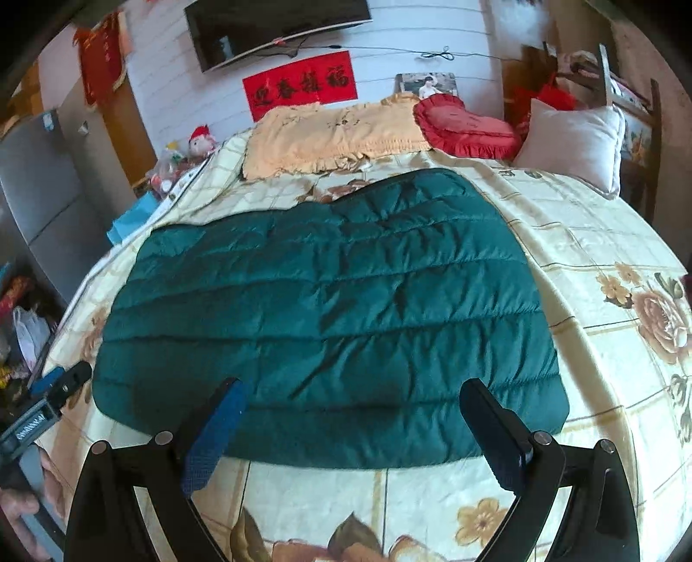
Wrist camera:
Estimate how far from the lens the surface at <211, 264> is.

Roughly 20 centimeters.

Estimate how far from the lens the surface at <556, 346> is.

Roughly 19 centimeters.

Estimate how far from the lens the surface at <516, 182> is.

Roughly 42 centimeters.

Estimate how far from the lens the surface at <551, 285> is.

Roughly 22 centimeters.

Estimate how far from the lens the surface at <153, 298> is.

Roughly 20 centimeters.

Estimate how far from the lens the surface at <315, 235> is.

Roughly 21 centimeters.

